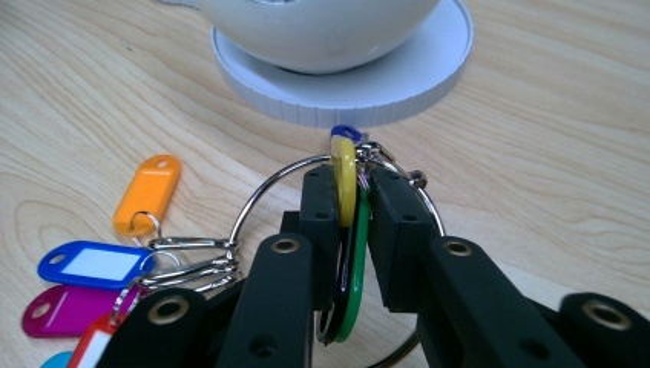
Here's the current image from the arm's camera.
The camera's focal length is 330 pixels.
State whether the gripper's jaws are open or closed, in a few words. Mostly closed, with a narrow gap
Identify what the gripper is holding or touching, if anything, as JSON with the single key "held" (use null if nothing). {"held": "colored plastic key tags on a metal ring"}
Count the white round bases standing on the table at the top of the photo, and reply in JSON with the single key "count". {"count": 1}
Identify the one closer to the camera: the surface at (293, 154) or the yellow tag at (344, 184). The yellow tag at (344, 184).
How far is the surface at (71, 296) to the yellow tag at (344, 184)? 12.2 centimetres.
